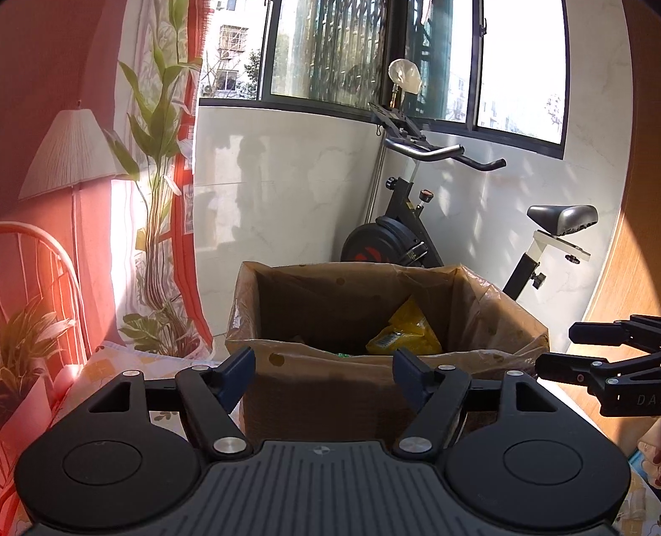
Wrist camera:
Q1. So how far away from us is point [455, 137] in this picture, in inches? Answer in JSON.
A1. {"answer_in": 48.8}

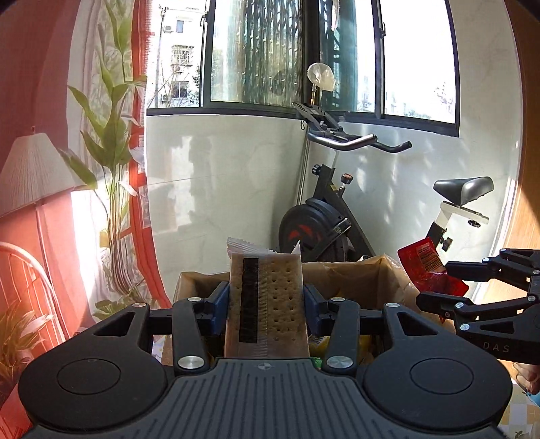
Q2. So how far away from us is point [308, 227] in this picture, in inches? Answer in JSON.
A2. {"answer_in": 50.0}

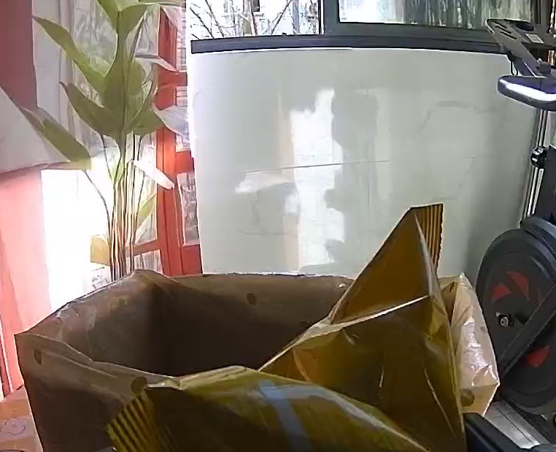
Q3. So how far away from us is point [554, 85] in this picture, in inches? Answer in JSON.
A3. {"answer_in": 36.1}

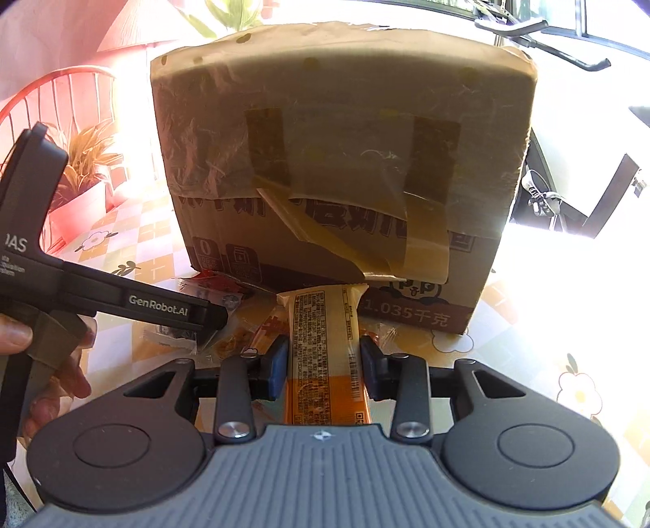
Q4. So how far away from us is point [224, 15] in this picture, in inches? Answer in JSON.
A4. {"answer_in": 20.9}

